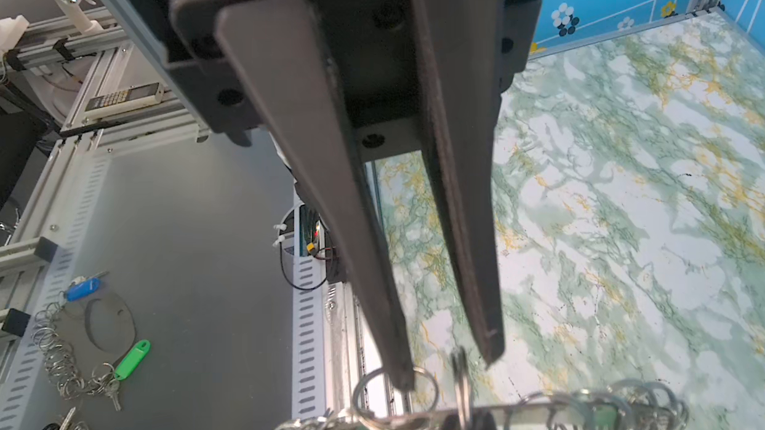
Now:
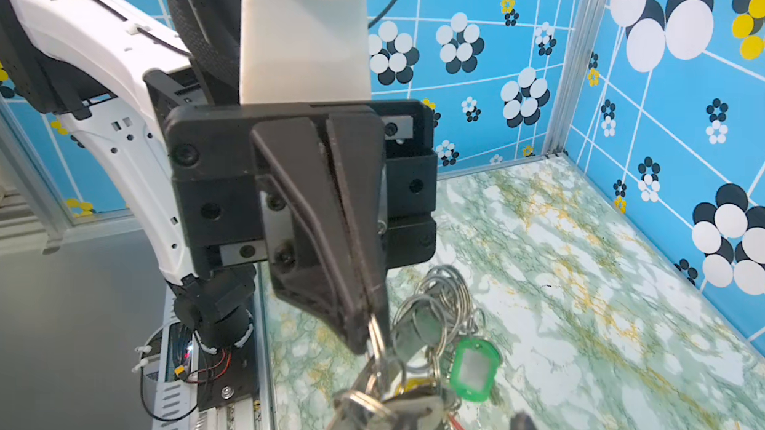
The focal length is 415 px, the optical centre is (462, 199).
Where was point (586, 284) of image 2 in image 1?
[739, 173]
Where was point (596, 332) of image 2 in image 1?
[748, 231]
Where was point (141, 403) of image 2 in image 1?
[282, 273]
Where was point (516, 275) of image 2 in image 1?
[647, 162]
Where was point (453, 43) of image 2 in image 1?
out of view
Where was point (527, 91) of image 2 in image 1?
out of view
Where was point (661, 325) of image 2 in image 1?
out of view
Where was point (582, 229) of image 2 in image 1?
[739, 105]
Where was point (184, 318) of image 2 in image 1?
[304, 202]
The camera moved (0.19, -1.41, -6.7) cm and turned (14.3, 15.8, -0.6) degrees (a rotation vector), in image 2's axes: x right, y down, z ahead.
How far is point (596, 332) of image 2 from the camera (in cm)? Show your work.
Match in image 1: (748, 231)
Lens distortion: small, but non-square pixels can throw off triangulation
Estimated depth ~ 66.5 cm
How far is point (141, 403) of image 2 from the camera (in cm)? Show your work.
Match in image 1: (282, 273)
Lens distortion: small, but non-square pixels can throw off triangulation
Estimated depth ~ 51.1 cm
